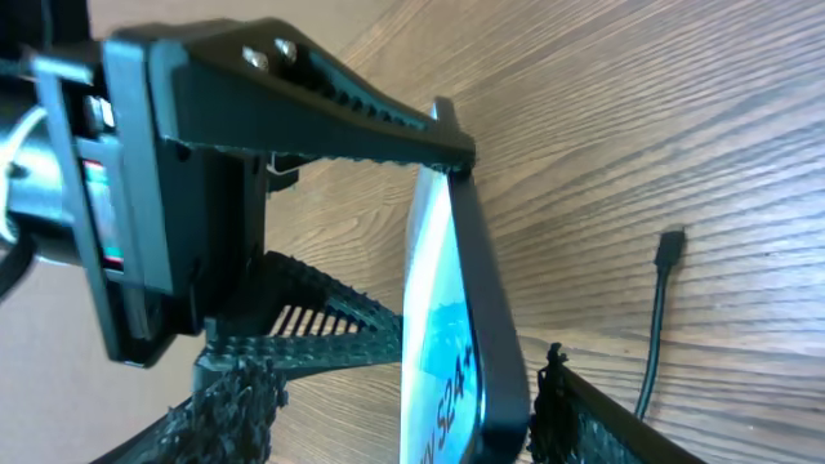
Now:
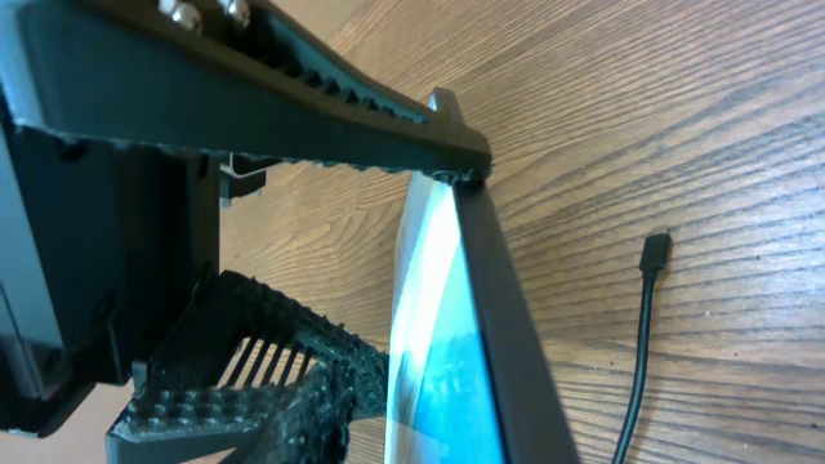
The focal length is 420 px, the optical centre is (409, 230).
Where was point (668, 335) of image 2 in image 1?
[681, 326]
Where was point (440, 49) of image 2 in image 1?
[465, 52]
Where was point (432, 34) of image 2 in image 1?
[458, 37]
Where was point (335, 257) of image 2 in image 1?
[363, 249]
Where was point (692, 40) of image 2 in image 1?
[710, 47]
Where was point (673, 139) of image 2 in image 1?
[689, 142]
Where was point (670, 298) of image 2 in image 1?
[684, 291]
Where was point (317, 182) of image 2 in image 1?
[345, 178]
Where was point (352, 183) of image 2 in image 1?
[379, 179]
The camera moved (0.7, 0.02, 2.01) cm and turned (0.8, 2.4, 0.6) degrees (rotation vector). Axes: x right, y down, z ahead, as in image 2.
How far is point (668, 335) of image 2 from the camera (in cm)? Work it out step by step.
In image 1: (681, 326)
Lens distortion: small
Without the rotation = (681, 326) rotated by (-0.8, -2.4, -0.6) degrees = (658, 327)
Parallax in x = 658 − 668 = -10 px
Pixels from centre = 658 − 409 = 249 px
Depth = (focal length × move right − pixels from centre × move ahead) ÷ parallax = (420 × 0.7 − 249 × 2.01) ÷ (-10) = (294 − 500.49) ÷ (-10) = -206.49 ÷ (-10) = 20.6 cm
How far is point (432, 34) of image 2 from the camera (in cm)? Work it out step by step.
In image 1: (458, 37)
Lens distortion: small
Without the rotation = (458, 37) rotated by (-0.8, -2.4, -0.6) degrees = (438, 44)
Parallax in y = 44 − 34 = 10 px
Pixels from centre = 44 − 230 = -186 px
Depth = (focal length × move down − pixels from centre × move ahead) ÷ parallax = (420 × 0.02 − (-186) × 2.01) ÷ 10 = (8.4 − (-373.86)) ÷ 10 = 382.26 ÷ 10 = 38.2 cm
